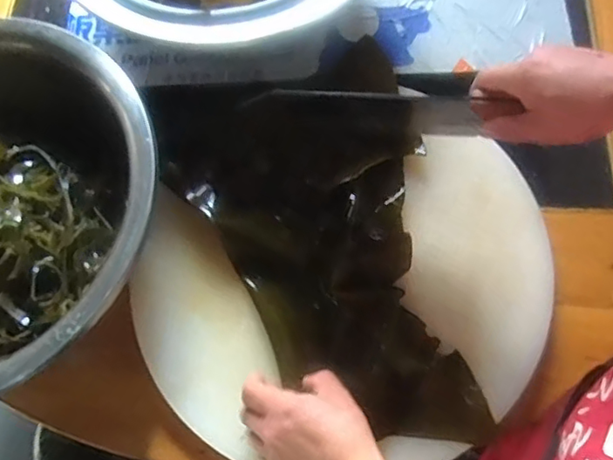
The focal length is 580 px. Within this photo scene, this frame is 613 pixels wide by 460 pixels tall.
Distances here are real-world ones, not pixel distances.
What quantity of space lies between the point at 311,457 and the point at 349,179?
300 millimetres

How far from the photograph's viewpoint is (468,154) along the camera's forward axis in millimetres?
657

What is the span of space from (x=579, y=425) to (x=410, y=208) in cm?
30.1

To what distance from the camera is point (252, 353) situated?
624 millimetres

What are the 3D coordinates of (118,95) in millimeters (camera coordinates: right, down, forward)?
(-197, -141, 607)

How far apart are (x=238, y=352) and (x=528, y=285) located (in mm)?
325

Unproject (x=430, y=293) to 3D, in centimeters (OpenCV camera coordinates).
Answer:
(13.6, 7.0, 62.9)

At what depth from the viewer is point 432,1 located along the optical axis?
757 mm

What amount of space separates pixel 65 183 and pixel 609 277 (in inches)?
24.45

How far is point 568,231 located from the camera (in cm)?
66.0

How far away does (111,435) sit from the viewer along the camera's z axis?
611 mm

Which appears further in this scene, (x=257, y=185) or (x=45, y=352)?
(x=257, y=185)

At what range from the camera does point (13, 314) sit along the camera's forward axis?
23.16 inches

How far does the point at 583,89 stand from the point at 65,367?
559mm

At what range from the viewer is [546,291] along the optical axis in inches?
24.47

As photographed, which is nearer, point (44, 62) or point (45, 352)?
point (45, 352)

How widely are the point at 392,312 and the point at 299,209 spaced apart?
0.157 m

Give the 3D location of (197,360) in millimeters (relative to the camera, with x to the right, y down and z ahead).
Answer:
(-115, 138, 620)

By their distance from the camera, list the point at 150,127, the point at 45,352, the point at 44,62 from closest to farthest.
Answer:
the point at 45,352 < the point at 150,127 < the point at 44,62

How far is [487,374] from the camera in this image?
599 mm

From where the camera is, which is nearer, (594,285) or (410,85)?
(594,285)

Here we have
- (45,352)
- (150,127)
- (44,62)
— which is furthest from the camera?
(44,62)

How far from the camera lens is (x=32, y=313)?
598mm
